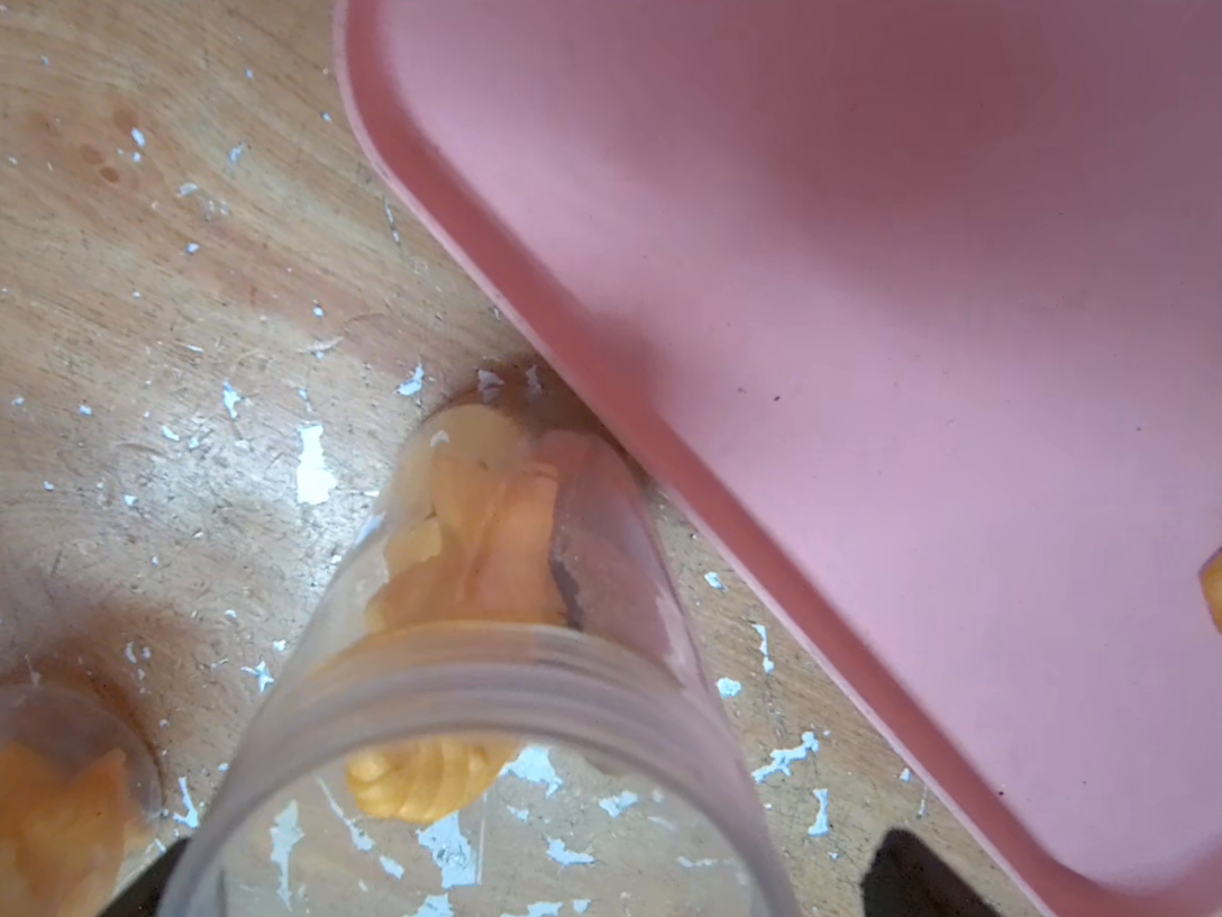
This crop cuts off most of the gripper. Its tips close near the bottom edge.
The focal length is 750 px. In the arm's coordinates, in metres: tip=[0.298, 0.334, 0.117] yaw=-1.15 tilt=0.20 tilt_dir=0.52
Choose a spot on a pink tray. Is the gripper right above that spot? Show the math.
Pink tray: pixel (891, 137)
Spot straight below the gripper: (560, 552)
Error right in the picture ≈ 0.069 m
Error up in the picture ≈ 0.092 m
Picture right, in the arm's axes = (cos(yaw), sin(yaw)) = (cos(-1.15), sin(-1.15)) = (0.408, -0.913)
Picture up, in the arm's axes = (-sin(yaw), cos(yaw)) = (0.913, 0.408)
Move = error right * picture right + error up * picture up = 0.069 * (0.408, -0.913) + 0.092 * (0.913, 0.408) = (0.112, -0.025) m
Target = tip + move = (0.298, 0.334) + (0.112, -0.025) = (0.410, 0.309) m
Distance to move = sqrt(0.112^2 + (-0.025)^2) = 0.115 m
Lined up (within 0.02 m)? 0.115 >= 0.02, so no
